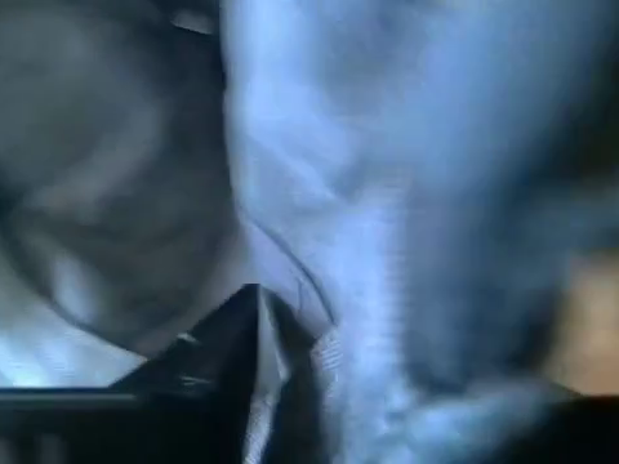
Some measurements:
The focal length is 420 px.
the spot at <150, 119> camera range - 6.1 in
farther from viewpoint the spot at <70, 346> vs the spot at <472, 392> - the spot at <70, 346>
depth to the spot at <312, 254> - 5.8 in
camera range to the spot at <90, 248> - 6.6 in
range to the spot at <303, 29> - 4.7 in
